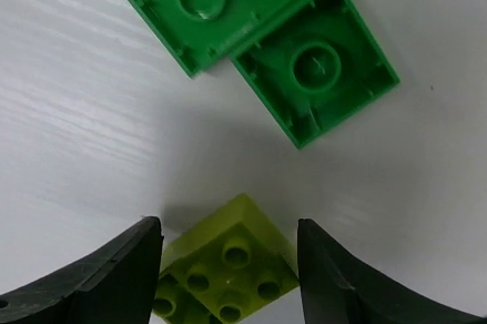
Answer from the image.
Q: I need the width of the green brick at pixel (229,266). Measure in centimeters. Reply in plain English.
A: The green brick at pixel (229,266): about 3.4 cm.
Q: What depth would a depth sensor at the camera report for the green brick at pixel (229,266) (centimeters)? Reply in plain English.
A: Depth: 13.1 cm.
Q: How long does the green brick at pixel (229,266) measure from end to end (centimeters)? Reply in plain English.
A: 4.8 cm or so.
